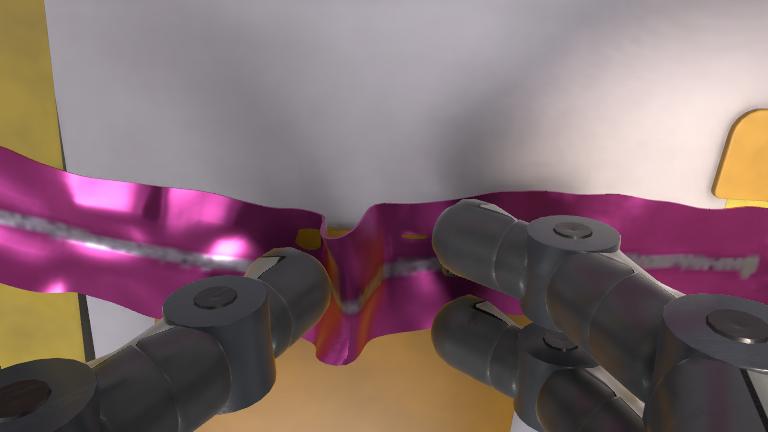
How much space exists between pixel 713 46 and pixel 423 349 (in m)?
0.094

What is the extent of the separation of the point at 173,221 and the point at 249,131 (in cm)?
2.6

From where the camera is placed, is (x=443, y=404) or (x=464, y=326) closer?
(x=464, y=326)

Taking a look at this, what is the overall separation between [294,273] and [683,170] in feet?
0.297

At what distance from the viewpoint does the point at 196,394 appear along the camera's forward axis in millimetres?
91

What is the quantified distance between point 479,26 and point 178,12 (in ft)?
0.198

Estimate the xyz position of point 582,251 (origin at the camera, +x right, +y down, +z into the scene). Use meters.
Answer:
(0.033, 0.006, 0.096)

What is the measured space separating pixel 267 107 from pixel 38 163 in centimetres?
5.0

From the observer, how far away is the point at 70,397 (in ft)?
0.258

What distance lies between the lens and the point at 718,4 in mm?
119

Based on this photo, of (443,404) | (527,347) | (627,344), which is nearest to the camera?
(627,344)

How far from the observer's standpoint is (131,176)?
0.127 meters

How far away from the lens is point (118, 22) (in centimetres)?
11.5

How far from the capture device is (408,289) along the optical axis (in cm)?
13.7

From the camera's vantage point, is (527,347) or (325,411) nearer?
(527,347)

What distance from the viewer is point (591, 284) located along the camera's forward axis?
0.293ft

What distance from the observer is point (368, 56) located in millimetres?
120

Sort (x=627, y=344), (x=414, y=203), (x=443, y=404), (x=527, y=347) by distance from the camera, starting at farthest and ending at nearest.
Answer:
(x=443, y=404) > (x=414, y=203) > (x=527, y=347) > (x=627, y=344)

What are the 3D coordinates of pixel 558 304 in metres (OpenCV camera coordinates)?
(0.028, 0.014, 0.095)

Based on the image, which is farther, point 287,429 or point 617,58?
point 287,429

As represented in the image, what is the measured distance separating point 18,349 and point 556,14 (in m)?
0.147

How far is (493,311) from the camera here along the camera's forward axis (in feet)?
0.410

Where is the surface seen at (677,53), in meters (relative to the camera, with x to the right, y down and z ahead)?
(0.062, -0.034, 0.122)
